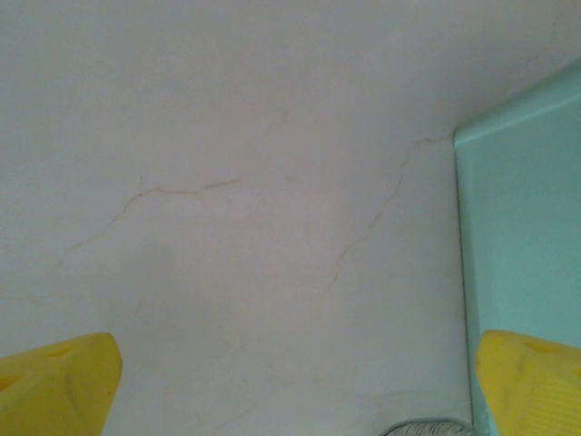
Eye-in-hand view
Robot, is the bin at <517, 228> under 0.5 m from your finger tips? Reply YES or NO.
YES.
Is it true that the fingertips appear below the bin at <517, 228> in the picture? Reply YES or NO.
YES.
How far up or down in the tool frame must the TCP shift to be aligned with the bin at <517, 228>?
Down by 0.055 m.
